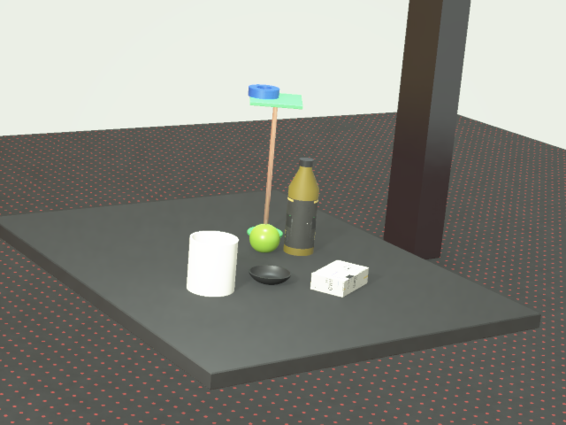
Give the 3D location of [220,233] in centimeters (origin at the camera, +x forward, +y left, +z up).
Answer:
(256.3, 11.8, -3.9)

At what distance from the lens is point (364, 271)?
263.2cm

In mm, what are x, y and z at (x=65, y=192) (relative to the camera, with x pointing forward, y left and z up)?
(6331, 1015, 93)

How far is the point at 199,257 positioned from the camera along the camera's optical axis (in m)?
2.493

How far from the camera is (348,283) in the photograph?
2.575 meters

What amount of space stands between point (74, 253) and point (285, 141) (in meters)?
5.101

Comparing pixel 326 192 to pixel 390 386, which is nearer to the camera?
pixel 390 386

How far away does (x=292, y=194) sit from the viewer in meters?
2.765

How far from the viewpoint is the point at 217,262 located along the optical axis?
2.491 meters

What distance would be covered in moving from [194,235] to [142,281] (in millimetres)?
133

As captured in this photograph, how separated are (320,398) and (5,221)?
1699 millimetres

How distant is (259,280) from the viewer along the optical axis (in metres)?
2.581

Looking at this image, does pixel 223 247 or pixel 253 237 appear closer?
pixel 223 247

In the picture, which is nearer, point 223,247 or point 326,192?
point 223,247

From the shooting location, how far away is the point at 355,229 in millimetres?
3007

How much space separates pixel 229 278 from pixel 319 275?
0.181m

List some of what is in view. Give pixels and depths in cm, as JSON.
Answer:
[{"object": "bowl", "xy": [270, 274], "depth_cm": 264.1}]

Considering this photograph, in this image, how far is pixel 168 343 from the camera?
227.0 centimetres
